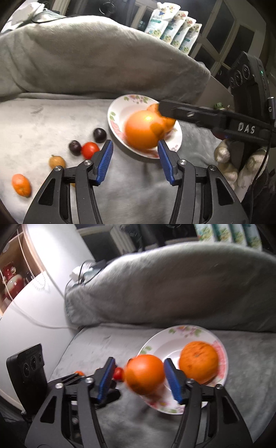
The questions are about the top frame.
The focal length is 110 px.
Checking: how far is the big grey cushion seen at x=86, y=57 from my camera right now?
Answer: 176 millimeters
What's the distance between the white floral plate seen at x=119, y=110 and the large orange seen at x=144, y=130?
Answer: 96 millimeters
Assess if the white floral plate seen at x=119, y=110 is at a larger distance from the camera than the red tomato seen at x=90, y=150. Yes or no?
Answer: yes
What's the distance to the brown fruit seen at x=57, y=162 from the camera position?
Answer: 110 millimeters
Of the spot at pixel x=62, y=144 and the spot at pixel x=206, y=93, is the latter farther from the camera? Yes or no?
Answer: yes
Next, the distance between the spot at pixel x=206, y=93 and the red tomato seen at x=90, y=150.
Answer: 603 millimeters
The spot at pixel x=179, y=64 and the large orange seen at x=144, y=130: which is further from the camera?
Answer: the spot at pixel x=179, y=64
